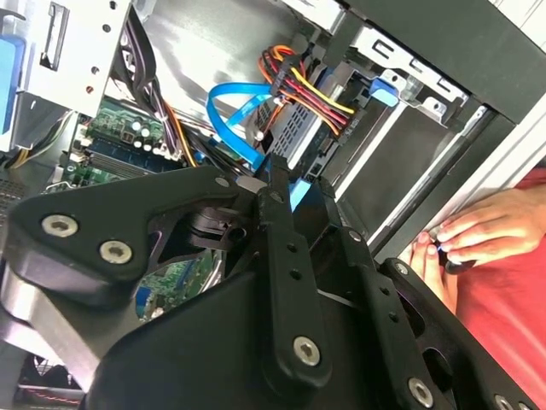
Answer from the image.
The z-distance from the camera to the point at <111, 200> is 0.08m.
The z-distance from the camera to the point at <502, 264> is 0.63m.
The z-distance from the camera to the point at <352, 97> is 0.20m.
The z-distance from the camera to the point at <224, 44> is 0.31m.
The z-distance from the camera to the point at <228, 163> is 0.30m.
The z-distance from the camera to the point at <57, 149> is 0.33m.
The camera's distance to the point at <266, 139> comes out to 0.29m.
